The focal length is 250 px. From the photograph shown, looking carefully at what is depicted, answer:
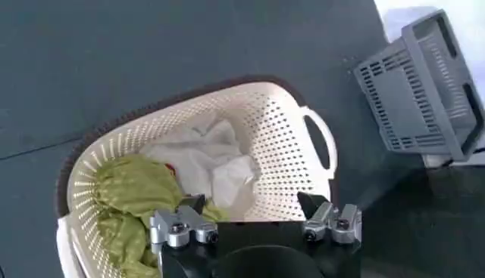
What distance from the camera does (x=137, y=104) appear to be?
0.453m

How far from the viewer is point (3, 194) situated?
0.356 m

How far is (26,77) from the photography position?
38.5 cm

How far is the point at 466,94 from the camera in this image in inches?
25.46

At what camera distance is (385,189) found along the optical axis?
2.351 feet

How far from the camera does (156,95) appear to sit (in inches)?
18.54
